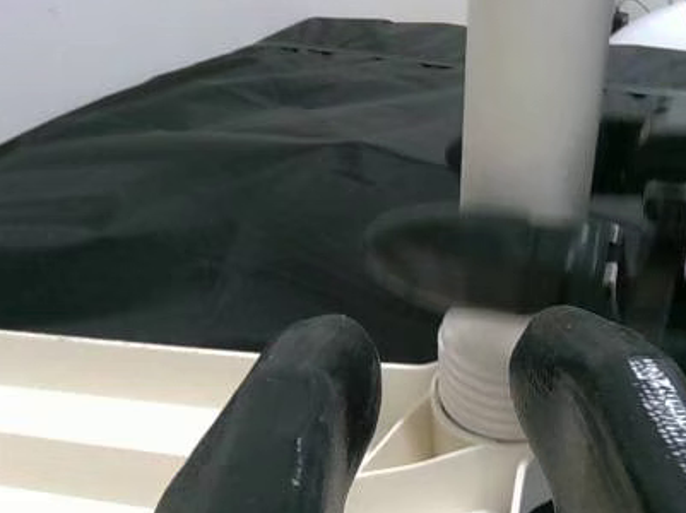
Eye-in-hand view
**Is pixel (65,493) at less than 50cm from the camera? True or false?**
True.

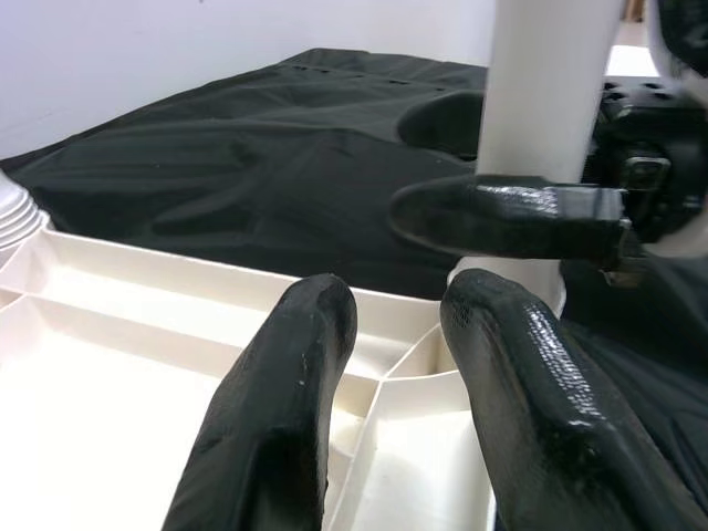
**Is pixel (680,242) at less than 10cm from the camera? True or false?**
False.

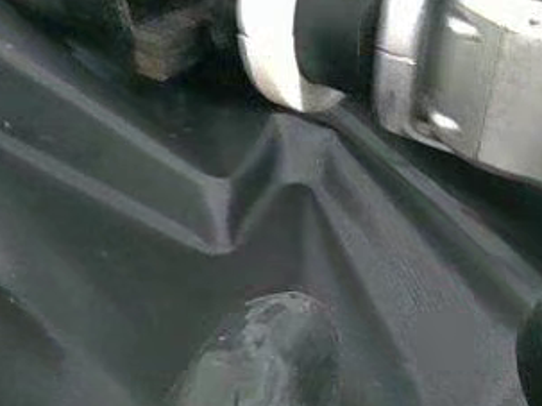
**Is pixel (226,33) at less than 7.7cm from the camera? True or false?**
False.

